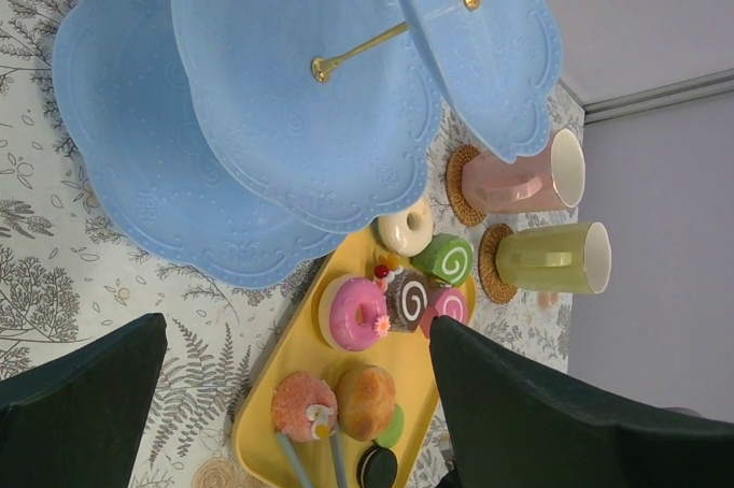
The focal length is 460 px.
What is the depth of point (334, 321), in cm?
39.1
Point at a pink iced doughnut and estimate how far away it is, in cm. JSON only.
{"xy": [354, 312], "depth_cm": 39.7}
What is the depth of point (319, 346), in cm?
40.9
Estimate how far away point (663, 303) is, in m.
0.72
